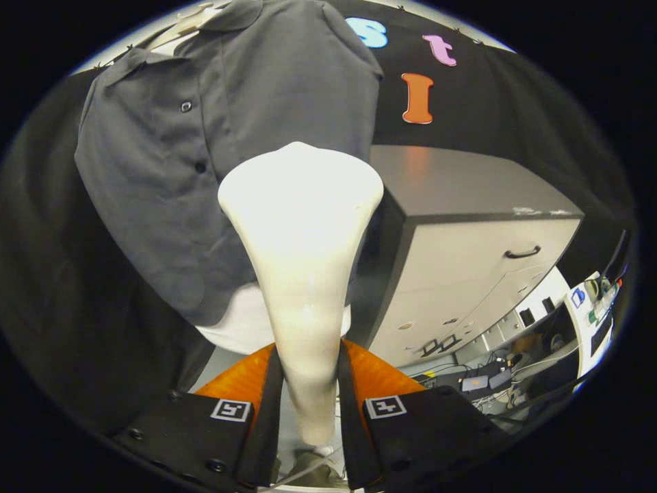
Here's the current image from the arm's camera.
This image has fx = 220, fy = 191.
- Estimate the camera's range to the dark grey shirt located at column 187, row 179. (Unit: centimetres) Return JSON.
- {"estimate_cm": 23.5}
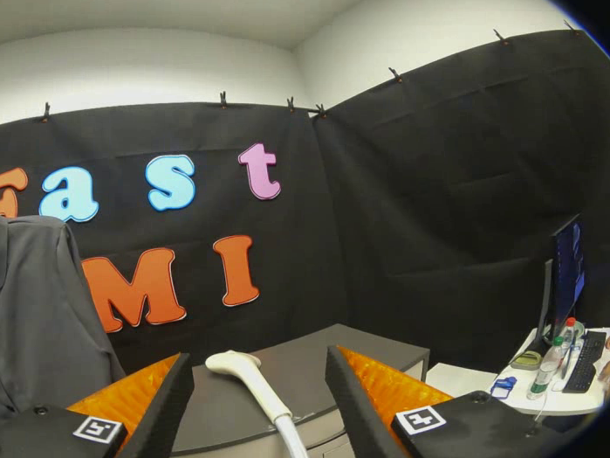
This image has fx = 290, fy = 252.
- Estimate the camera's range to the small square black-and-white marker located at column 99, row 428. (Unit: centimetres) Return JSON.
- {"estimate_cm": 5.1}
